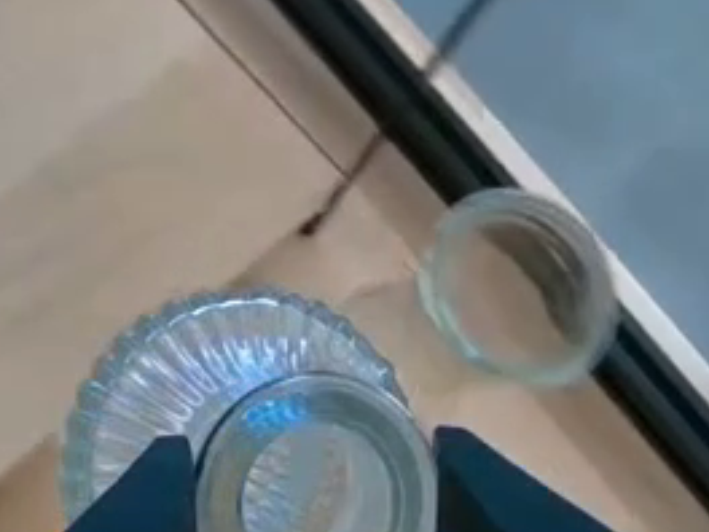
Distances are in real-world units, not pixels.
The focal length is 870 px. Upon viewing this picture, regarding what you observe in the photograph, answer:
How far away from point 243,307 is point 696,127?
1.48 metres

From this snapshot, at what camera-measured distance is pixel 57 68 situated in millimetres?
297

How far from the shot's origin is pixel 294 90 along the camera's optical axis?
368mm

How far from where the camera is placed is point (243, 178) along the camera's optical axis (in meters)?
0.30

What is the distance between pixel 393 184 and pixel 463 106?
47 mm

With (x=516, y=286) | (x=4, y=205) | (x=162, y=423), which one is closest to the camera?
(x=162, y=423)

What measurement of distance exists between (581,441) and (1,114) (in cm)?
25.5

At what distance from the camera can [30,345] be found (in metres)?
0.27

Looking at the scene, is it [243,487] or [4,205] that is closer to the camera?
[243,487]

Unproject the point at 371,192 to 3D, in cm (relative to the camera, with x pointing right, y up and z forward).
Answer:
(0.6, 3.0, 36.7)

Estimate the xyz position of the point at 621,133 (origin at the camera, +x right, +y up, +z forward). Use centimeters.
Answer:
(40.9, 20.5, 145.7)

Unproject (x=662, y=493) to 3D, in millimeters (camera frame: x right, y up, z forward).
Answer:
(121, -92, 364)

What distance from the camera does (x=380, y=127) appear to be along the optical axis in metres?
0.37

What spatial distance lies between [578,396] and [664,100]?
1237mm

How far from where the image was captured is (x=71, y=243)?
11.06 inches

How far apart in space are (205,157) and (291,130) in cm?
3.3

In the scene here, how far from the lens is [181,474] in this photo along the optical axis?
0.09 meters

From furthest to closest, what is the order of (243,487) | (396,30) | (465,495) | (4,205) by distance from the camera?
(396,30) > (4,205) > (243,487) > (465,495)

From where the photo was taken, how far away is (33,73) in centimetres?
29.4

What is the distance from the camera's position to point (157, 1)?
31.4 centimetres

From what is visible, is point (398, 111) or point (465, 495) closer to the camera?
point (465, 495)

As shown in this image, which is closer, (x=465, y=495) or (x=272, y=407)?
(x=465, y=495)

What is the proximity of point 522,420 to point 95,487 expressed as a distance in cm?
25.3
